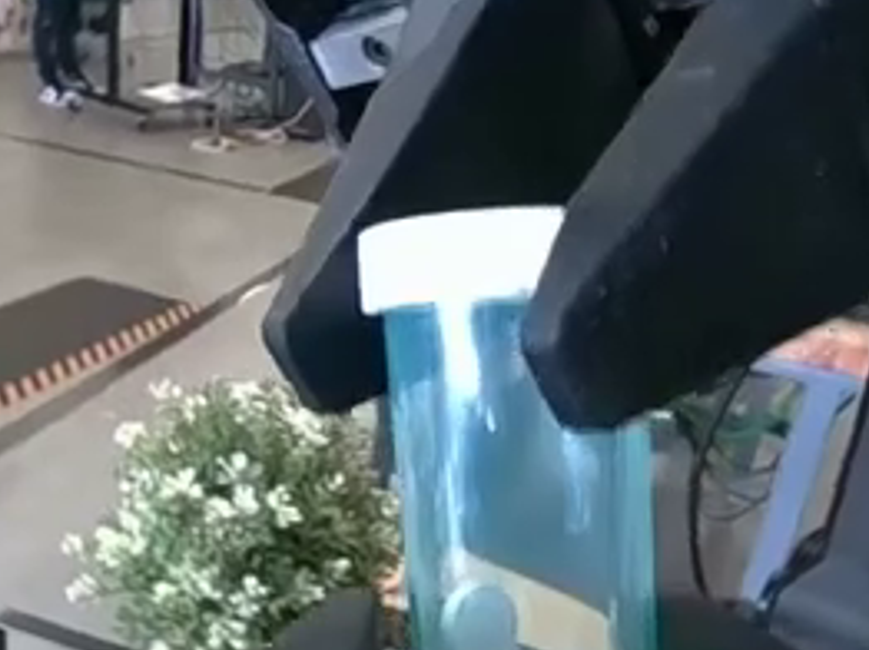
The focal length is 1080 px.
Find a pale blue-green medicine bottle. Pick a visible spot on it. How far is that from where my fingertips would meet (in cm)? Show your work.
Where the fingertips would meet: pixel (537, 644), depth: about 11.0 cm
Pale blue-green medicine bottle: pixel (529, 648), depth: about 10.0 cm
Ahead = object depth - fingertip depth = 10.0 - 11.0 = -1.0 cm
Right of the fingertips: about -0.2 cm
Down from the fingertips: about -0.1 cm
Total distance = sqrt(ahead^2 + right^2 + down^2) = sqrt((-1.0)^2 + (-0.2)^2 + (-0.1)^2) = 1.0 cm
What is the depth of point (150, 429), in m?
0.565
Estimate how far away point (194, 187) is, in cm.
470.8
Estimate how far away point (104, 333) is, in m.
3.269
